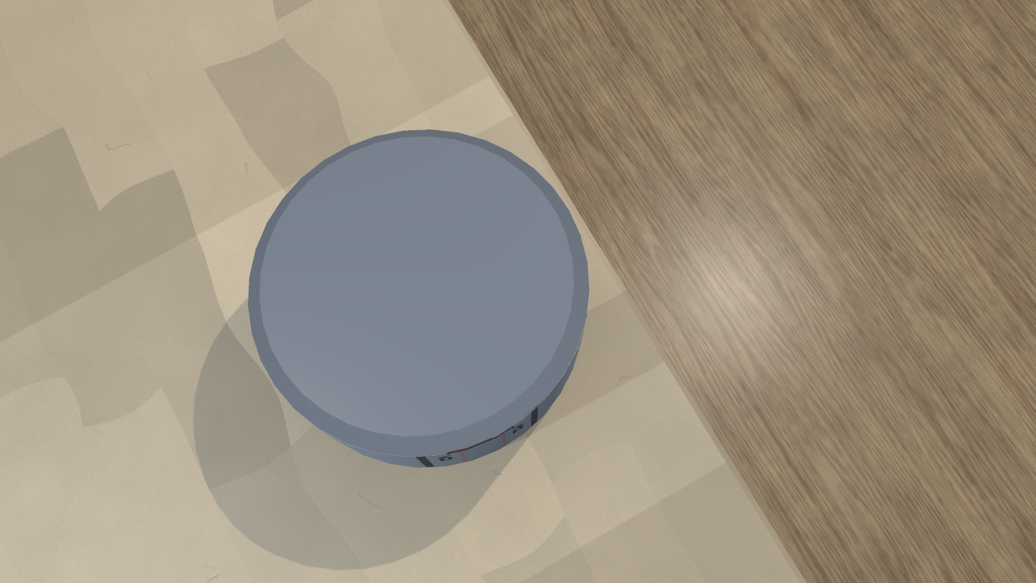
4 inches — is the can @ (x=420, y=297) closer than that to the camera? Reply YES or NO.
NO
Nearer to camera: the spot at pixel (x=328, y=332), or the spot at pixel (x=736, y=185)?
The spot at pixel (x=328, y=332)
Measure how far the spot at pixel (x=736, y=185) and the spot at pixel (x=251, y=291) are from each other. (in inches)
Approximately 40.0 inches
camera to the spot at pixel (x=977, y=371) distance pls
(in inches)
Approximately 42.9 inches
